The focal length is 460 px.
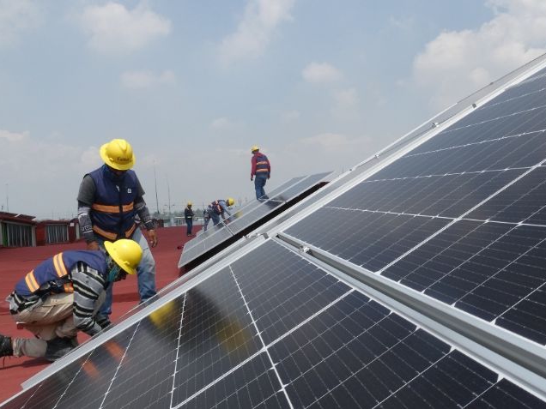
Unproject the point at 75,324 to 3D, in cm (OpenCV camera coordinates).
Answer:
(-233, 143, 568)

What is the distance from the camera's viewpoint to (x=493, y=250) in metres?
2.67

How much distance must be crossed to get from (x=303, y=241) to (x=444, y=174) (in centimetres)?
173

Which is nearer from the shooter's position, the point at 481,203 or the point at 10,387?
the point at 481,203

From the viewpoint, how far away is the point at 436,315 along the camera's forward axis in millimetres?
2339

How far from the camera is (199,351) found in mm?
3497

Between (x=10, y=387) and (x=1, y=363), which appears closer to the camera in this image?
(x=10, y=387)

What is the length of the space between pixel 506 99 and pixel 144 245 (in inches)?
243

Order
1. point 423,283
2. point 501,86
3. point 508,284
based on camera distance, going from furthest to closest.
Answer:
point 501,86 > point 423,283 > point 508,284

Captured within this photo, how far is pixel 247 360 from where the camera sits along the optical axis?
293cm

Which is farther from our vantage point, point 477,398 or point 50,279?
point 50,279

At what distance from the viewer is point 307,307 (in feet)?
10.8

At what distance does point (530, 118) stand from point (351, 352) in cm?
401

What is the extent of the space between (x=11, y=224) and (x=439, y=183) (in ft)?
91.0

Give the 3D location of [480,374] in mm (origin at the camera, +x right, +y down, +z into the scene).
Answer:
(803, 659, 1739)

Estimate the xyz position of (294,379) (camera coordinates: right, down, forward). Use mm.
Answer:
(116, 913, 2408)

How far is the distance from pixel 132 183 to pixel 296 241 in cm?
349

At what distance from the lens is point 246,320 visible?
3.64m

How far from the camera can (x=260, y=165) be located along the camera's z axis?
60.4 feet

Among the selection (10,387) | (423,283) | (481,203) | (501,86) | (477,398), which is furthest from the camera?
(501,86)

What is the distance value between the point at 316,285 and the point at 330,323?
0.82m

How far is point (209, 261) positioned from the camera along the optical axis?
7146 mm

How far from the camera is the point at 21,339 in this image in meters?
6.29
